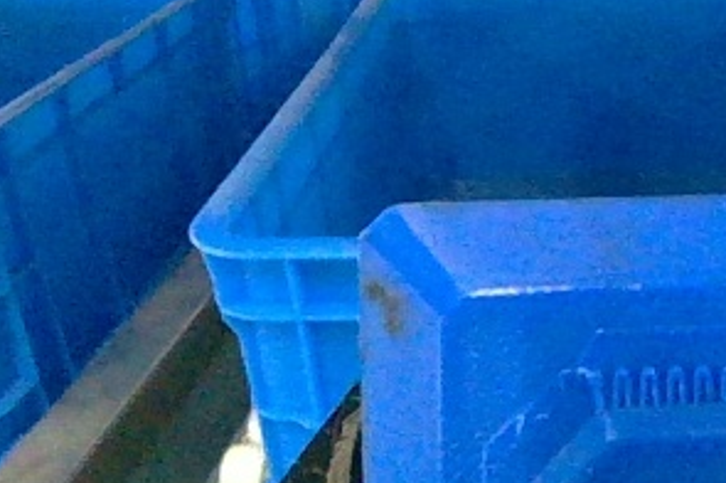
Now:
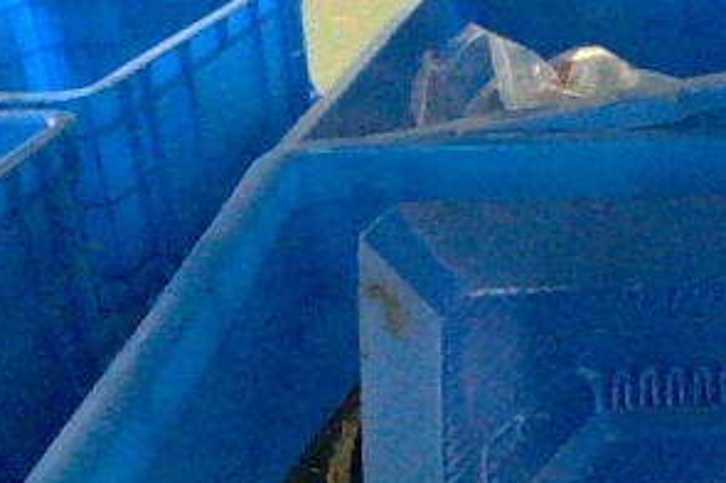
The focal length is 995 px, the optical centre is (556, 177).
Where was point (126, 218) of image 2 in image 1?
[252, 62]
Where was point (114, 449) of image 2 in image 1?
[329, 95]
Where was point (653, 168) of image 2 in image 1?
out of view
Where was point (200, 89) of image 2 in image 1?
out of view
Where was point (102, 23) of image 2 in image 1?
out of view
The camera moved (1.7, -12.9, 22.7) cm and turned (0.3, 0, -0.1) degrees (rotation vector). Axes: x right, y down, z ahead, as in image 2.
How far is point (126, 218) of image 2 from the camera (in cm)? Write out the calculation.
Same point in image 1: (252, 62)
Lens distortion: small
With the camera's turn undone = (252, 62) rotated by (-0.3, 0, 0.1) degrees = (252, 67)
Parallax in y = 67 - 218 = -151 px
Pixels from centre = 67 - 177 = -110 px
Depth = (focal length · move down - pixels from centre · move ahead) / parallax = (995 · (-12.9) - (-110) · 22.7) / (-151) = (-12835.5 - (-2497)) / (-151) = -10338.5 / (-151) = 68.5 cm
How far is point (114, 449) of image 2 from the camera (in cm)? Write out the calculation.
Same point in image 1: (329, 95)
Lens distortion: small
With the camera's turn undone = (329, 95) rotated by (-0.3, 0, 0.1) degrees = (329, 100)
Parallax in y = 100 - 449 = -349 px
Pixels from centre = 100 - 177 = -77 px
Depth = (focal length · move down - pixels from centre · move ahead) / parallax = (995 · (-12.9) - (-77) · 22.7) / (-349) = (-12835.5 - (-1747.9)) / (-349) = -11087.6 / (-349) = 31.8 cm
